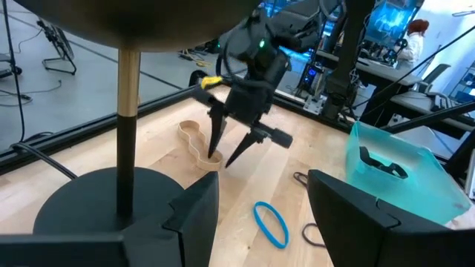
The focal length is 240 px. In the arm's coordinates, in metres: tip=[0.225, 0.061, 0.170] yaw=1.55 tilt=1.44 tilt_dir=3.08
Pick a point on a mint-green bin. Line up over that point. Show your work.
Mint-green bin: pixel (426, 193)
Going straight down, the gripper lands: below the image
Gap right in the image ≈ 0.353 m
Gap up in the image ≈ 0.225 m
Image right, in the arm's axes = (cos(yaw), sin(yaw)) = (cos(1.55), sin(1.55)) = (0.021, 1.000)
Image up, in the arm's axes = (-sin(yaw), cos(yaw)) = (-1.000, 0.021)
Move = gap right * image right + gap up * image up = 0.353 * (0.021, 1.000) + 0.225 * (-1.000, 0.021) = (-0.218, 0.358) m
New position = tip + move = (0.225, 0.061) + (-0.218, 0.358) = (0.007, 0.419) m
Length of the move = sqrt((-0.218)^2 + 0.358^2) = 0.419 m
Already lined up (within 0.02 m)? 0.419 >= 0.02, so no
